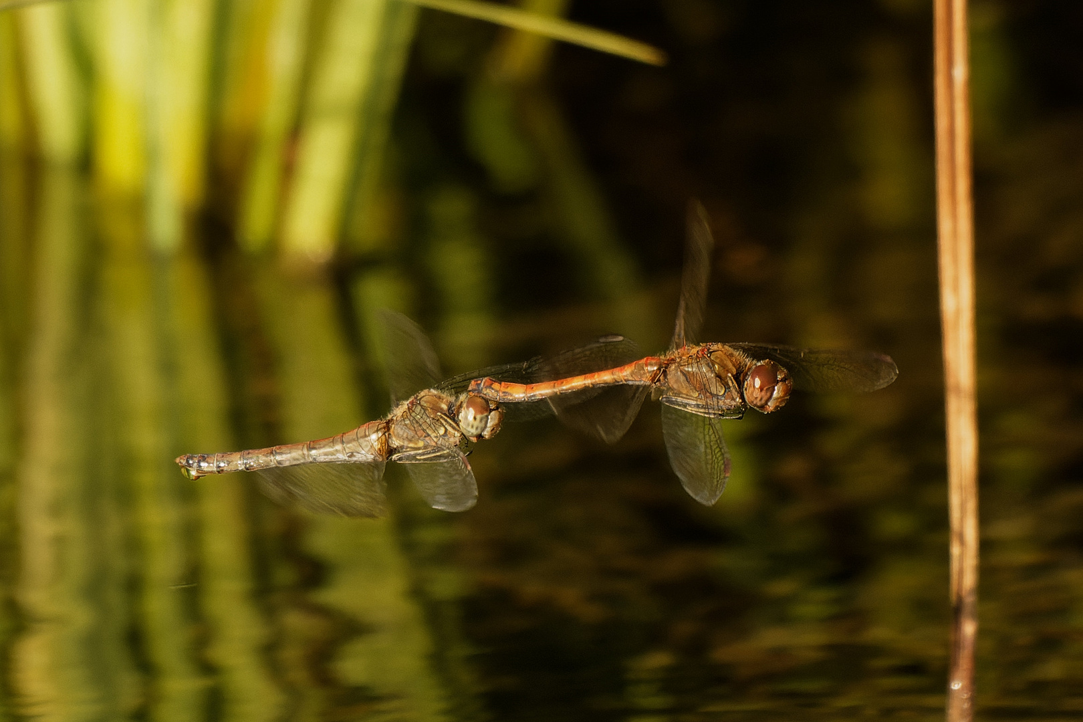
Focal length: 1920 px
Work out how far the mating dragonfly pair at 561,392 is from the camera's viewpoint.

23.7 cm

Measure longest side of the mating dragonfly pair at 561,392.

8.6 cm

